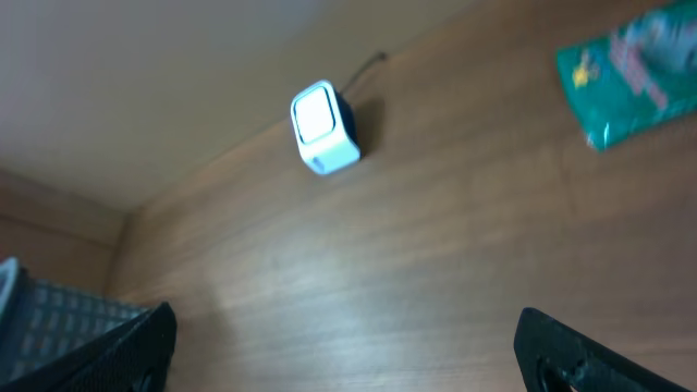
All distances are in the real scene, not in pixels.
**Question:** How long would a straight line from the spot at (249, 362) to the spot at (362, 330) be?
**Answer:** The distance is about 0.21 m.

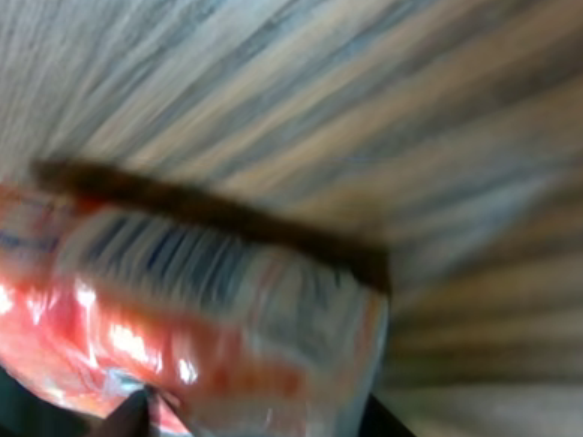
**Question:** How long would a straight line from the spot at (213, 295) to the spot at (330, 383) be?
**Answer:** The distance is about 0.02 m.

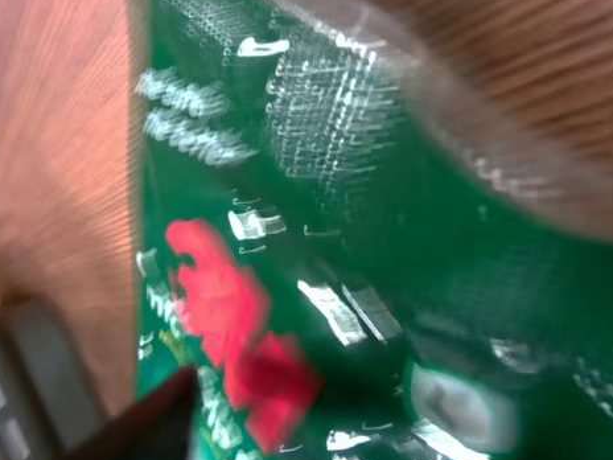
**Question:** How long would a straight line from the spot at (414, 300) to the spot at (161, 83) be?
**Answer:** The distance is about 0.09 m.

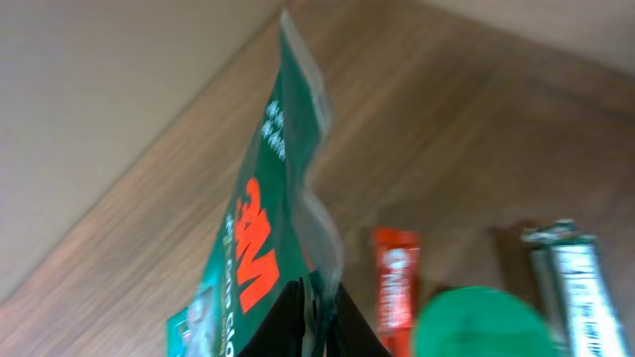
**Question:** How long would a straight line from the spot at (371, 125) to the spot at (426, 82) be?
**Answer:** The distance is about 0.07 m.

